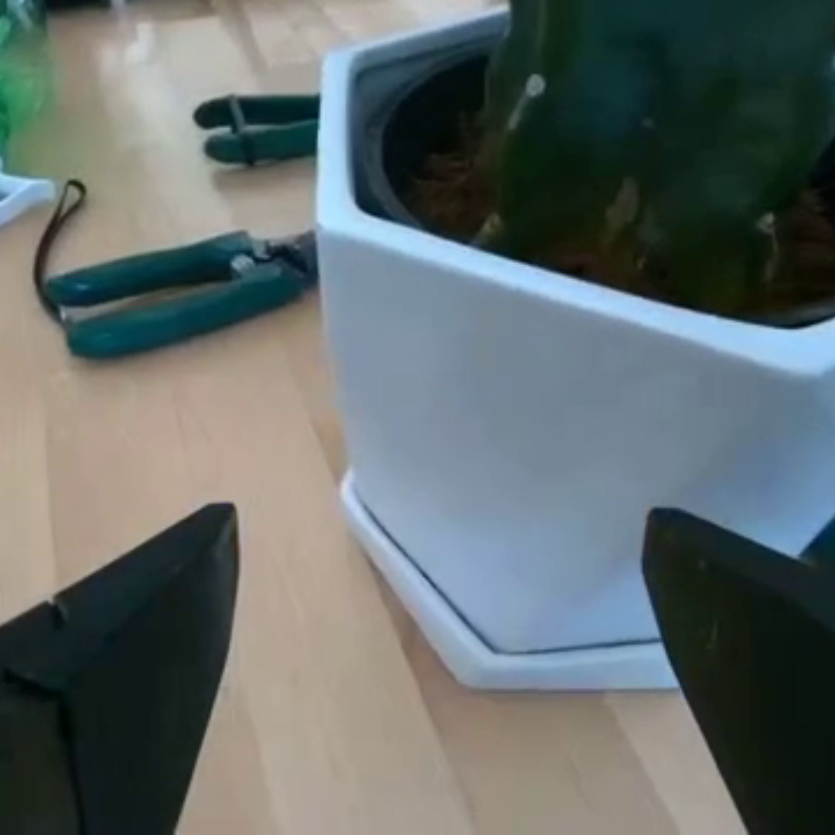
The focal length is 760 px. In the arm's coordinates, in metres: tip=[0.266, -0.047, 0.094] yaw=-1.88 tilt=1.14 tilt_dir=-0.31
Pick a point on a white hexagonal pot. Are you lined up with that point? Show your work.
White hexagonal pot: at (560, 404)
Where the gripper would land if it went straight down: (427, 800)
Error right in the picture ≈ 0.018 m
Error up in the picture ≈ 0.025 m
Picture right, in the arm's axes = (cos(yaw), sin(yaw)) = (cos(-1.88), sin(-1.88)) = (-0.304, -0.953)
Picture up, in the arm's axes = (-sin(yaw), cos(yaw)) = (0.953, -0.304)
Move = error right × picture right + error up × picture up = 0.018 × (-0.304, -0.953) + 0.025 × (0.953, -0.304) = (0.018, -0.025) m
Target = tip + move = (0.266, -0.047) + (0.018, -0.025) = (0.284, -0.072) m
Length of the move = √(0.018² + (-0.025)²) = 0.031 m
Lined up (within 0.02 m)? 0.031 ≥ 0.02, so no
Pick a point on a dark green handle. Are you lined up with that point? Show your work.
Dark green handle: at (193, 265)
Where the gripper would land if it went straight down: (427, 800)
Error right in the picture ≈ -0.091 m
Error up in the picture ≈ 0.209 m
Picture right, in the arm's axes = (cos(yaw), sin(yaw)) = (cos(-1.88), sin(-1.88)) = (-0.304, -0.953)
Picture up, in the arm's axes = (-sin(yaw), cos(yaw)) = (0.953, -0.304)
Move = error right × picture right + error up × picture up = -0.091 × (-0.304, -0.953) + 0.209 × (0.953, -0.304) = (0.227, 0.023) m
Target = tip + move = (0.266, -0.047) + (0.227, 0.023) = (0.493, -0.024) m
Length of the move = √(0.227² + 0.023²) = 0.228 m
Lined up (within 0.02 m)? 0.228 ≥ 0.02, so no
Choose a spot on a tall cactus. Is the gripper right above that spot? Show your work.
Tall cactus: at (664, 112)
Where the gripper would land if it went straight down: (427, 800)
Error right in the picture ≈ 0.036 m
Error up in the picture ≈ 0.058 m
Picture right, in the arm's axes = (cos(yaw), sin(yaw)) = (cos(-1.88), sin(-1.88)) = (-0.304, -0.953)
Picture up, in the arm's axes = (-sin(yaw), cos(yaw)) = (0.953, -0.304)
Move = error right × picture right + error up × picture up = 0.036 × (-0.304, -0.953) + 0.058 × (0.953, -0.304) = (0.044, -0.052) m
Target = tip + move = (0.266, -0.047) + (0.044, -0.052) = (0.310, -0.099) m
Length of the move = √(0.044² + (-0.052)²) = 0.068 m
Lined up (within 0.02 m)? 0.068 ≥ 0.02, so no
